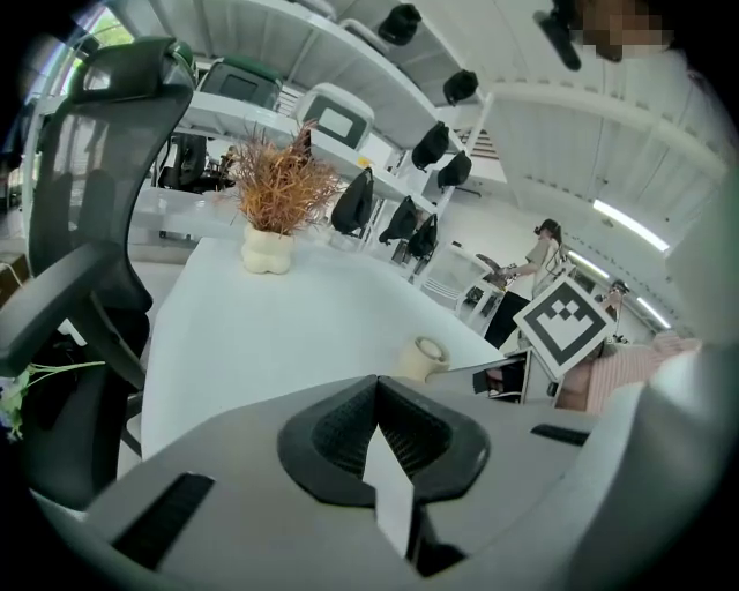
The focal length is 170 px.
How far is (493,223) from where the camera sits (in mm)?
3504

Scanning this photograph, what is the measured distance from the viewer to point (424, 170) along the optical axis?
734 millimetres

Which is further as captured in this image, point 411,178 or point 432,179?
point 432,179

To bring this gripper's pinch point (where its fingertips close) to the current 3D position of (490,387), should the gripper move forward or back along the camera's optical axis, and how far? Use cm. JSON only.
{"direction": "forward", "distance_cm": 2.3}

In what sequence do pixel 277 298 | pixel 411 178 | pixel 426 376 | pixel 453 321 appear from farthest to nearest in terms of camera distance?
pixel 411 178
pixel 453 321
pixel 277 298
pixel 426 376

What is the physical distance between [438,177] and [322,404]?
105.6cm

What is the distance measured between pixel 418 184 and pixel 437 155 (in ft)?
2.156

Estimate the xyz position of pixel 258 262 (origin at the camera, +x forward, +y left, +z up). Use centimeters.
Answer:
(27.9, 20.6, 5.6)

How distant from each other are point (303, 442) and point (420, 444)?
0.184 ft

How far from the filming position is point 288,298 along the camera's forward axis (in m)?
0.268

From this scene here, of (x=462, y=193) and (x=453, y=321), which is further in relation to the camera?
(x=462, y=193)

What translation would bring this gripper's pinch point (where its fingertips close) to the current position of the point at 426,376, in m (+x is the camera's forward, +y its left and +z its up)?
(0.087, -0.058, -0.049)

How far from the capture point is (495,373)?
13.5cm

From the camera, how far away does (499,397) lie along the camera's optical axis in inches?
4.81

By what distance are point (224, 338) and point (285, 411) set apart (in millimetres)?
150

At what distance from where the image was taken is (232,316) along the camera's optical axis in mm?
182

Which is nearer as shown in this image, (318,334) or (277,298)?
(318,334)

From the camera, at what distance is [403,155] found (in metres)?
1.191

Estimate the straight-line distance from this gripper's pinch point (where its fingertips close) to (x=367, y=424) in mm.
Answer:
34

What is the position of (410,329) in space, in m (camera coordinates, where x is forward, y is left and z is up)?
(0.340, -0.076, -0.072)

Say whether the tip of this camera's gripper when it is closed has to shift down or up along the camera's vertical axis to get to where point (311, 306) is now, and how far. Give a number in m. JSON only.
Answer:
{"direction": "up", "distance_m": 0.032}

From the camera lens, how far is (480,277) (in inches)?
46.85

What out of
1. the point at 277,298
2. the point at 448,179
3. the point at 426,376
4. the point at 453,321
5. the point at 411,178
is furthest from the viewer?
the point at 411,178

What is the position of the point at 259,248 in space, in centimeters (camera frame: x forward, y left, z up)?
(26.7, 19.7, 7.8)

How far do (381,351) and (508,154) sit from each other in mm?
3402

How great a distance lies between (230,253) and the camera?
307mm

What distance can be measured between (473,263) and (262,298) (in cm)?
125.2
